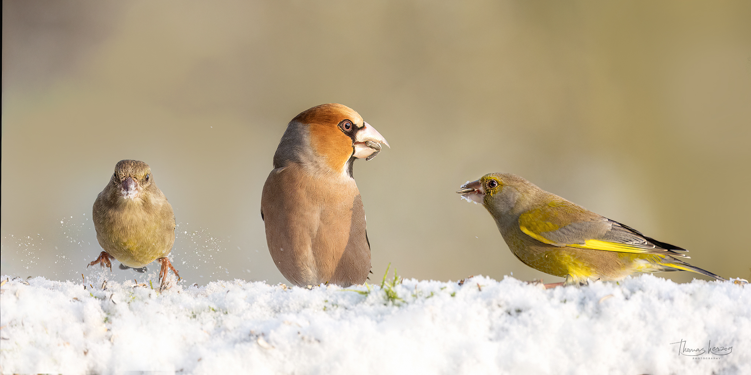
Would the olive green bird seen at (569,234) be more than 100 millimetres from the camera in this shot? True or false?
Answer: True
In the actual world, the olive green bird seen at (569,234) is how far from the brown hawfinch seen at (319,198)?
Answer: 135 millimetres
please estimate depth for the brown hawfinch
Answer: 334 millimetres
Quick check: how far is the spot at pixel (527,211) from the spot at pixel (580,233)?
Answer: 30 millimetres
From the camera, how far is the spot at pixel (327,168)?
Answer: 342 millimetres
